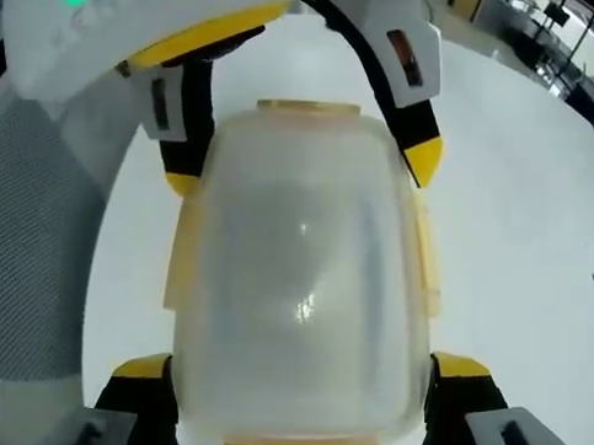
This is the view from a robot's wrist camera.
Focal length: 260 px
**Estimate the camera's range to the container at pixel (301, 288). Report lengths in cm. Answer in a sentence.**
In this image, the depth of the container at pixel (301, 288) is roughly 12.9 cm.

**Which is farther from the spot the photo was taken from, the point at (297, 352) or the point at (448, 344)? Answer in a sentence.**
Comparing the point at (448, 344) and the point at (297, 352), the more distant object is the point at (448, 344).

**How much more remote from the camera is the point at (503, 172) than the point at (390, 239), in cm? Answer in a sentence.**
Relative to the point at (390, 239), the point at (503, 172) is further back by 8.7 cm.

**Depth-wise, the point at (444, 119) or the point at (309, 417): which comes first? Answer in a sentence.**
In the depth comparison of the point at (444, 119) and the point at (309, 417), the closer one is the point at (309, 417).

